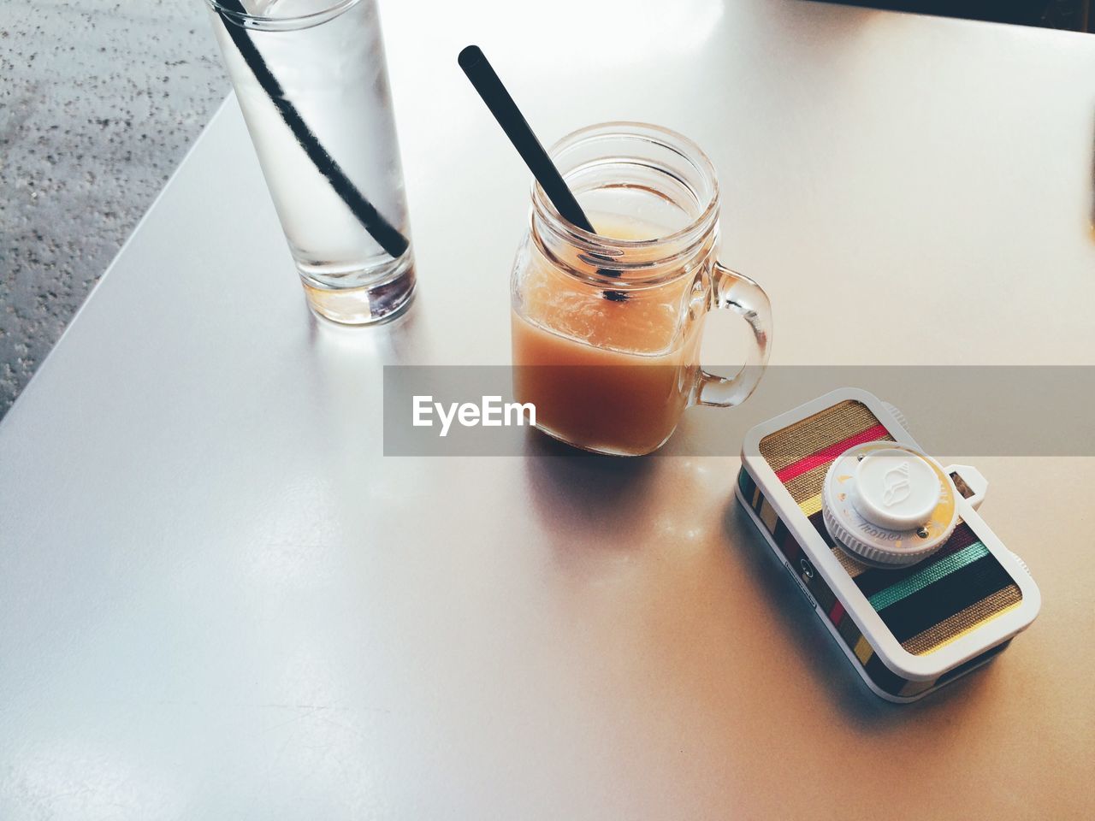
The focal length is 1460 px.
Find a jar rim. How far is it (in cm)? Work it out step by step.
Pixel: (636, 133)
Opposite edges: (534, 180), (718, 178)
Size in pixels = √((718 − 534)² + (180 − 178)²) = 184 px
Physical size ≈ 7.1 cm
Depth = focal length × physical size ÷ size in pixels = 1460 × 7.1 ÷ 184 = 56.3 cm
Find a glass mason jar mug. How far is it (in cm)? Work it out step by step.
Pixel: (625, 293)
Opposite edges: (616, 451), (642, 126)
Size in pixels = √((642 − 616)² + (451 − 126)²) = 326 px
Physical size ≈ 12.4 cm
Depth = focal length × physical size ÷ size in pixels = 1460 × 12.4 ÷ 326 = 55.5 cm
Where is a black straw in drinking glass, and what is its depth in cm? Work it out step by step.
Pixel: (527, 144)
Opposite edges: (465, 48), (625, 300)
Size in pixels = √((625 − 465)² + (300 − 48)²) = 299 px
Physical size ≈ 10.6 cm
Depth = focal length × physical size ÷ size in pixels = 1460 × 10.6 ÷ 299 = 51.8 cm
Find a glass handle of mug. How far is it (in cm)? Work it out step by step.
Pixel: (759, 346)
Opposite edges: (730, 406), (745, 274)
Size in pixels = √((745 − 730)² + (406 − 274)²) = 133 px
Physical size ≈ 5.1 cm
Depth = focal length × physical size ÷ size in pixels = 1460 × 5.1 ÷ 133 = 56.0 cm
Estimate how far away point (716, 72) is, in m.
0.735
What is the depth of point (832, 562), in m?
0.529
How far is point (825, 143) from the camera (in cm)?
70.5
